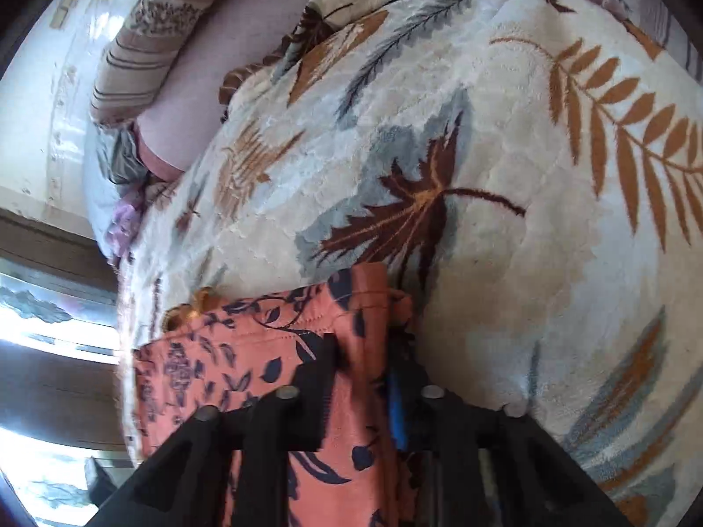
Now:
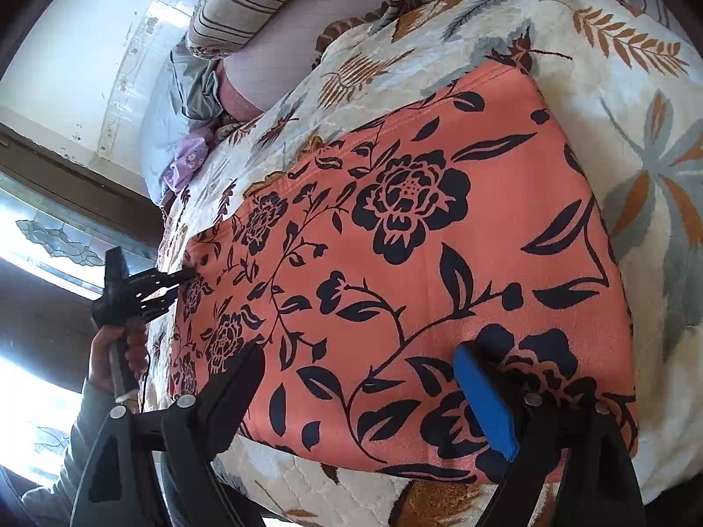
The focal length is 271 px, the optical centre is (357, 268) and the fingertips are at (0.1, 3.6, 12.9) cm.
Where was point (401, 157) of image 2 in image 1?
[254, 395]
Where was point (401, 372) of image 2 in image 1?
out of view
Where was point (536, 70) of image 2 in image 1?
[447, 248]
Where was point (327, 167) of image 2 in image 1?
[208, 351]
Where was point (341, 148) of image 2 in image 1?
[212, 335]
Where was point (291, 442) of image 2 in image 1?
out of view
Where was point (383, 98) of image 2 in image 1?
[262, 231]
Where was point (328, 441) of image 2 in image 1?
out of view
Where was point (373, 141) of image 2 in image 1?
[232, 348]
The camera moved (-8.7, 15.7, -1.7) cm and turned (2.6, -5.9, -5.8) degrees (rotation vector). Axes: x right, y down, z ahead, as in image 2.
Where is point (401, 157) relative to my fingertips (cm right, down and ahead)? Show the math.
Match in image 1: (254, 395)
Lens distortion: too large to triangulate
Depth by eye ~ 17.0 cm
Right of the camera ~ 3.0 cm
Down from the camera ~ -7.5 cm
From the fingertips = (right, down, depth) - fingertips = (3.0, -7.5, 17.0) - (0.1, 3.6, 12.9) = (2.9, -11.1, 4.1) cm
Would the fingertips close on that exact spot? no
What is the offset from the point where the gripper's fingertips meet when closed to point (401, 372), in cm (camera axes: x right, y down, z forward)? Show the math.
Match in image 1: out of view, so can't triangulate
Depth by eye ~ 11.2 cm
Right of the camera ~ 2.0 cm
Down from the camera ~ 4.6 cm
From the fingertips = (right, down, depth) - fingertips = (2.0, 4.6, 11.2) - (0.1, 3.6, 12.9) = (1.9, 1.0, -1.7) cm
Would the fingertips close on that exact spot? yes
